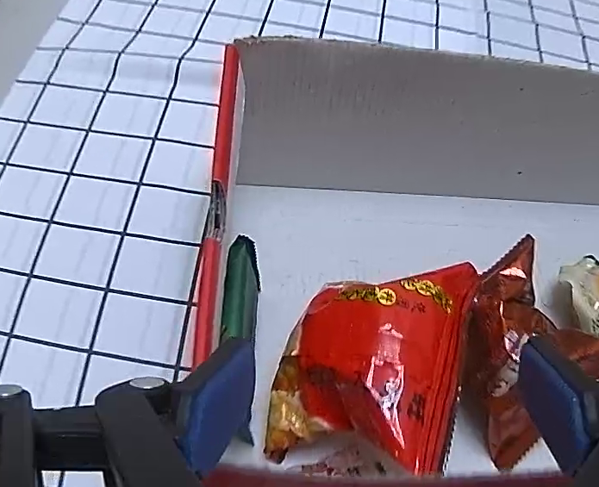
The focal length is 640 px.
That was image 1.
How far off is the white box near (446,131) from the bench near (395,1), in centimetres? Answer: Approx. 22.7 centimetres.
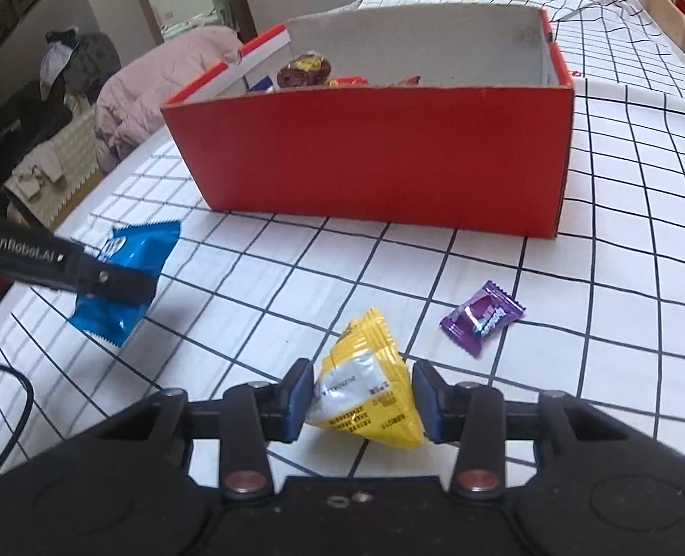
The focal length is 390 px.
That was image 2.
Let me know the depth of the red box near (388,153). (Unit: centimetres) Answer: Approx. 22.2 centimetres.
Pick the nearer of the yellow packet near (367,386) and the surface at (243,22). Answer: The yellow packet near (367,386).
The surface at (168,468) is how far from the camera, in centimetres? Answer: Approx. 5.7 centimetres.
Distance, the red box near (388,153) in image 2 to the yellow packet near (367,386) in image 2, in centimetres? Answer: Approx. 14.3 centimetres.
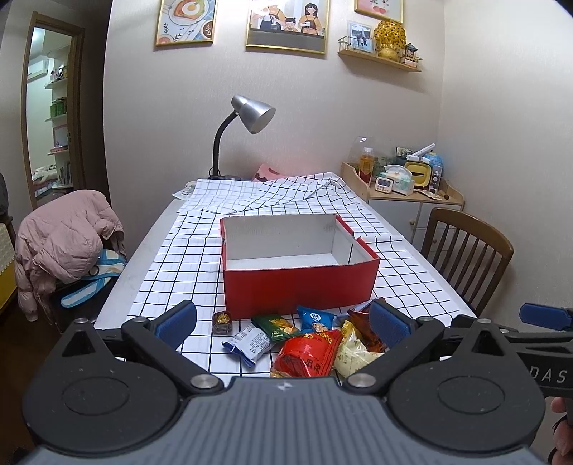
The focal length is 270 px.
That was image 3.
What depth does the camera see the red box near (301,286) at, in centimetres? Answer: Approx. 44.5 centimetres.
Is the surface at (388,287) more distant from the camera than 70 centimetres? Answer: Nope.
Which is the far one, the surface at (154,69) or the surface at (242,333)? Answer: The surface at (154,69).
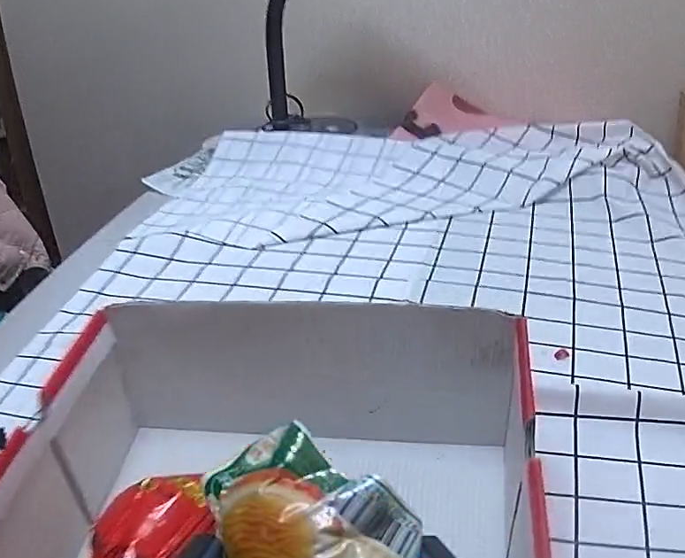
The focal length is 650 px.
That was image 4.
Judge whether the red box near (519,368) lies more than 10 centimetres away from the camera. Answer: Yep.
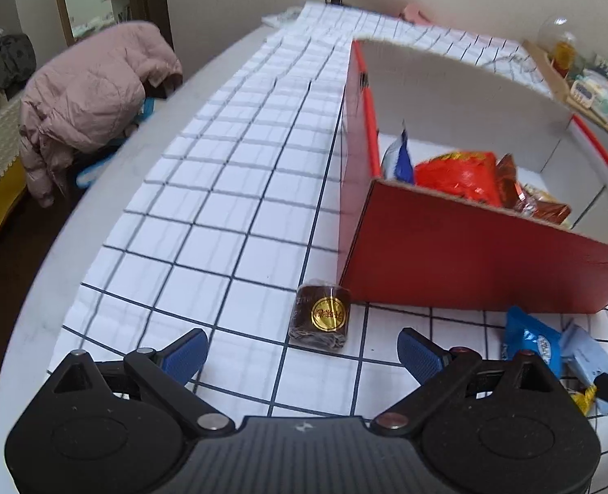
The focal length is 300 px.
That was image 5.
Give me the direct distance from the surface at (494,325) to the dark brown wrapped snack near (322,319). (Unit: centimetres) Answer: Approx. 13.7 centimetres.
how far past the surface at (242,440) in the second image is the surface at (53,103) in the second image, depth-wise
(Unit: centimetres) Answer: Approx. 140.5 centimetres.
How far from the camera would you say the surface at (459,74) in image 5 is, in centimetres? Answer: Approx. 24.2 centimetres.
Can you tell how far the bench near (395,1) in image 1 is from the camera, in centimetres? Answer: Approx. 53.1 centimetres.
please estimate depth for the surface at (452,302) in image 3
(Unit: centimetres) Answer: Approx. 51.0 centimetres.
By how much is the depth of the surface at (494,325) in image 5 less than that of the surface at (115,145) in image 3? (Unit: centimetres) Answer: 93.6 centimetres.
